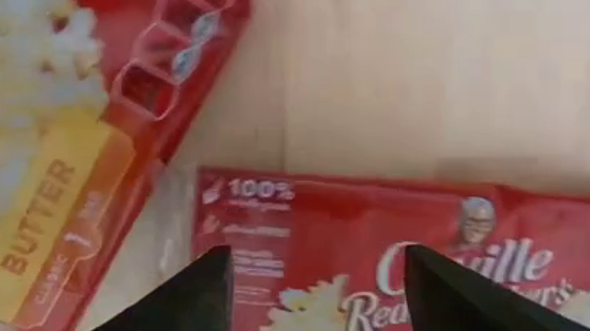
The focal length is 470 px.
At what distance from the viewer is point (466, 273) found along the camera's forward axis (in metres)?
0.088

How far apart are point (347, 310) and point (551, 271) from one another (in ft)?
0.201

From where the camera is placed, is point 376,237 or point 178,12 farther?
point 376,237

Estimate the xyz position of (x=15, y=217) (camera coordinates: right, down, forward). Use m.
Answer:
(-0.068, 0.013, 0.111)

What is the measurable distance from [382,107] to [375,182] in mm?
24

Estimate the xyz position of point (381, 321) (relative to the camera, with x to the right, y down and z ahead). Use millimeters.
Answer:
(24, 44, 131)

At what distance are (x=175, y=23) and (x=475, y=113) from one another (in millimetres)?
89

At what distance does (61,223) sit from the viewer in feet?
0.370

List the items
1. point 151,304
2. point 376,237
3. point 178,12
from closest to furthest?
point 151,304, point 178,12, point 376,237

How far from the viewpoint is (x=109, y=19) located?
0.331 ft

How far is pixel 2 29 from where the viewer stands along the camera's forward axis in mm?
99

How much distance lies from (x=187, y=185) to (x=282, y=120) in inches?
1.28

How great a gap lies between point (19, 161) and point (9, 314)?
0.042 metres

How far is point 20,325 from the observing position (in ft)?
0.389

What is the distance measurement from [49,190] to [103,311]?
48 mm

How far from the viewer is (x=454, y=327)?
0.081 meters

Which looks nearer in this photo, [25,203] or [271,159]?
[25,203]

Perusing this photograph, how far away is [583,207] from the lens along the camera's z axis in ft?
0.439

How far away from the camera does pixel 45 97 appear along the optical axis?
0.344 ft

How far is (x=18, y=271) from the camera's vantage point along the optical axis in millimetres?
115

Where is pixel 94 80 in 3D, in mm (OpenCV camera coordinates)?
(-45, -19, 104)

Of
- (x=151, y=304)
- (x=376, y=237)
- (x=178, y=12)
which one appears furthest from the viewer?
(x=376, y=237)

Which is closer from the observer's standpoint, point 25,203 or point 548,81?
point 25,203
